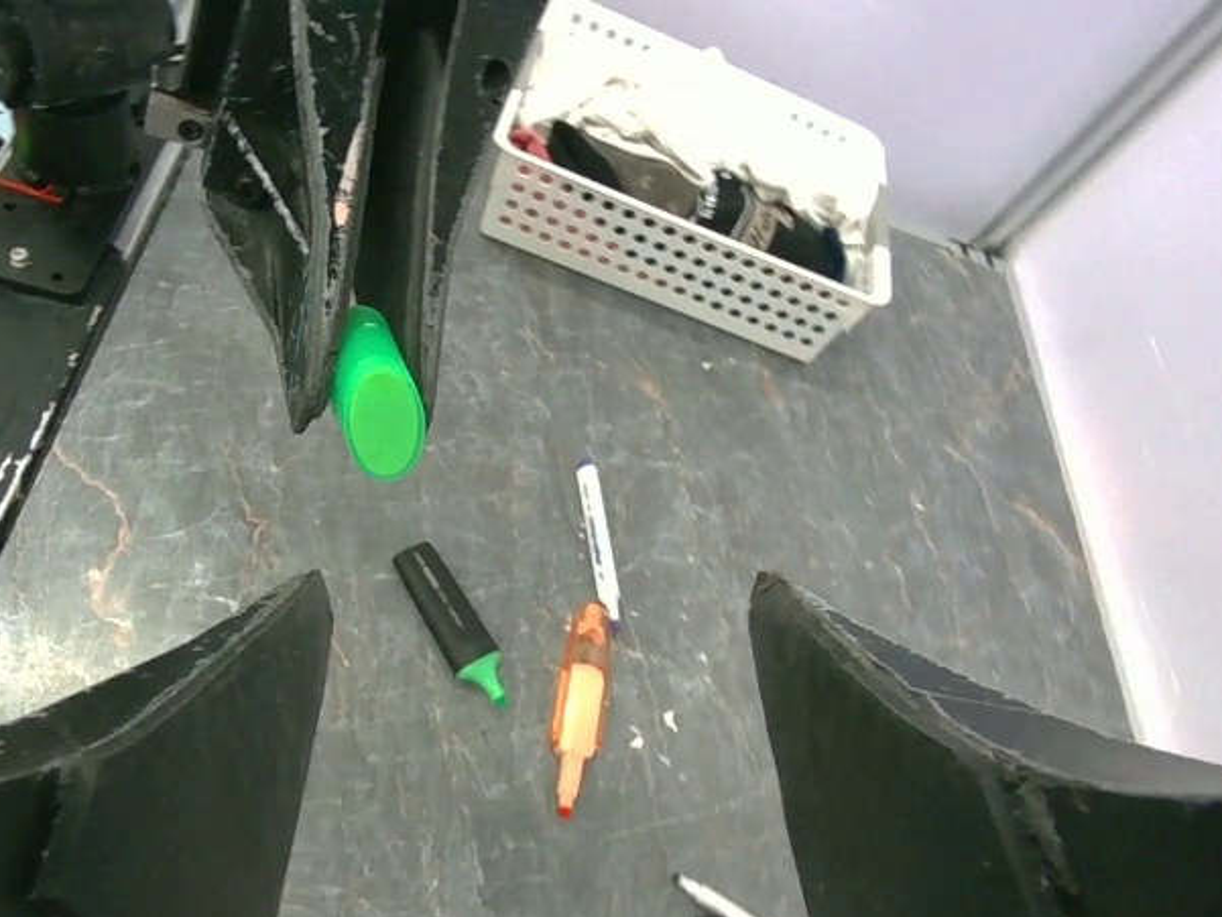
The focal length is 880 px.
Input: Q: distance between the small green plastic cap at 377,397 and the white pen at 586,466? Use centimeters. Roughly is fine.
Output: 38 centimeters.
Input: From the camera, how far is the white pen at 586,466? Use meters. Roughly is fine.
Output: 0.55 meters.
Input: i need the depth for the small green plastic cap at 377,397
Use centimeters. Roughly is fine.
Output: 17 centimeters.
